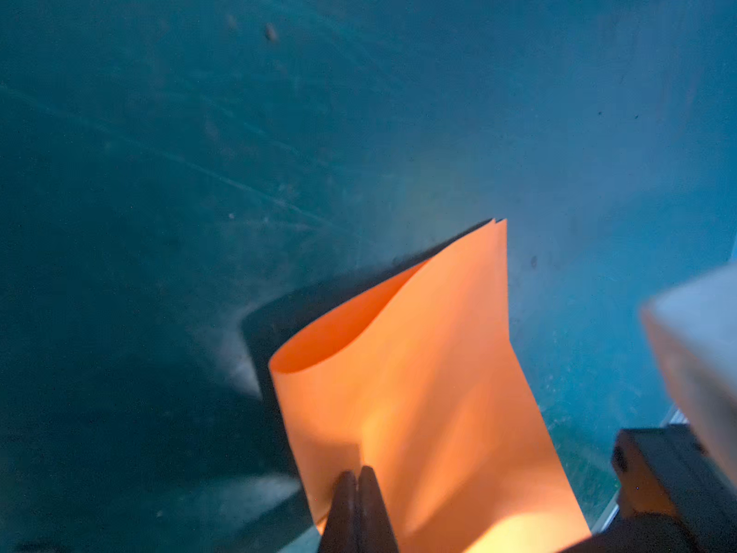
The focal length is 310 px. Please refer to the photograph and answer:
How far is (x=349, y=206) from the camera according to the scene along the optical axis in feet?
0.254

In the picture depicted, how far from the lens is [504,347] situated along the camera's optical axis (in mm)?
132

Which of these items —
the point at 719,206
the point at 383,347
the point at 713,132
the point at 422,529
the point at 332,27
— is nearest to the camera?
the point at 332,27

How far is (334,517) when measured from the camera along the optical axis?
0.069 meters

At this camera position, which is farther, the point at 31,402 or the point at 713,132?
the point at 713,132

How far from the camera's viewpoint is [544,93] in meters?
0.116

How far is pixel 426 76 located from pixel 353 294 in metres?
0.057

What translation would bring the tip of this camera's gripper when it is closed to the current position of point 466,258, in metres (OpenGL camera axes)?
(0.037, 0.062, -0.016)

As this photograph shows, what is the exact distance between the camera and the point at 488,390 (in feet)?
0.428

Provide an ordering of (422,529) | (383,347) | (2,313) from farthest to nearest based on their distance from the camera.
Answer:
1. (422,529)
2. (383,347)
3. (2,313)

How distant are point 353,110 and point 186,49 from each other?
0.034 meters

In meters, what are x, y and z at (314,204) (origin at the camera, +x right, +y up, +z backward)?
(-0.013, 0.015, -0.072)

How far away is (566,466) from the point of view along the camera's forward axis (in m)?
0.204

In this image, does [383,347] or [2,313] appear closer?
[2,313]

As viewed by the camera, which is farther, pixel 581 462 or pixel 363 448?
pixel 581 462

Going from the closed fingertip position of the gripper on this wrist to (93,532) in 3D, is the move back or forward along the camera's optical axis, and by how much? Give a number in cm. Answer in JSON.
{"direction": "back", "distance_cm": 3.5}

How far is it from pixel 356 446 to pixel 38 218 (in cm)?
8.4

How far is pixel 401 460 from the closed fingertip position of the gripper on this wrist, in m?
0.021

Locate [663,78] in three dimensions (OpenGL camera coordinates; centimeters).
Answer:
(15.2, 9.5, -17.3)

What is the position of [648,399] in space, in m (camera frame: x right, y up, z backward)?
(0.266, -0.109, -0.298)

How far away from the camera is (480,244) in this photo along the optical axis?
0.110 m

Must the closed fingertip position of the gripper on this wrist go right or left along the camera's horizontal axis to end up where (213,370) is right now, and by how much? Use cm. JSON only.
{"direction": "left", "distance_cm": 2.9}

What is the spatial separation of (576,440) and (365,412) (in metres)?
0.192

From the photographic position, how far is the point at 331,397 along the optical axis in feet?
0.264

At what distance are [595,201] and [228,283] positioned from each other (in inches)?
6.64

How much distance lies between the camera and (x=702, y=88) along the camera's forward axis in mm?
212

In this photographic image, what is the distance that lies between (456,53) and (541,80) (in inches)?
1.72
